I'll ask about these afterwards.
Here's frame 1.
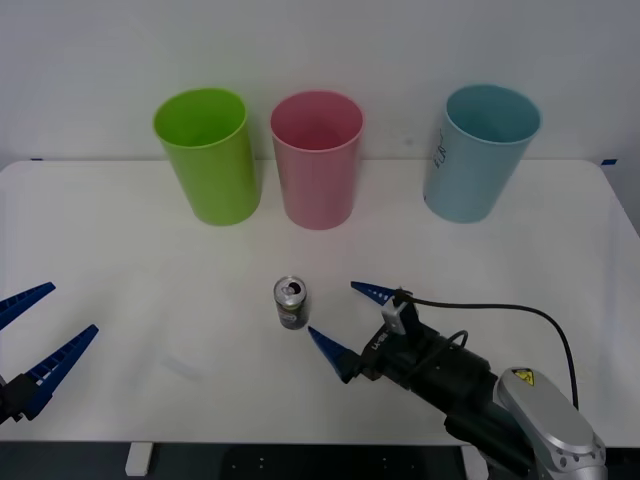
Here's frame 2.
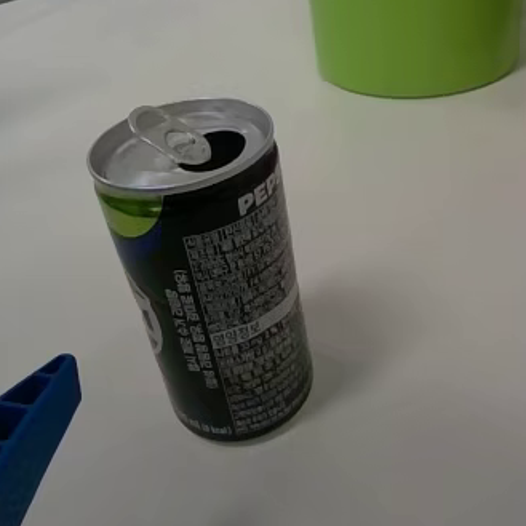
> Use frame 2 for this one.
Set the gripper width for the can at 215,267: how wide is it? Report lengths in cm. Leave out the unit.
5
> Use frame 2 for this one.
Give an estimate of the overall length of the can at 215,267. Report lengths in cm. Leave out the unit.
11
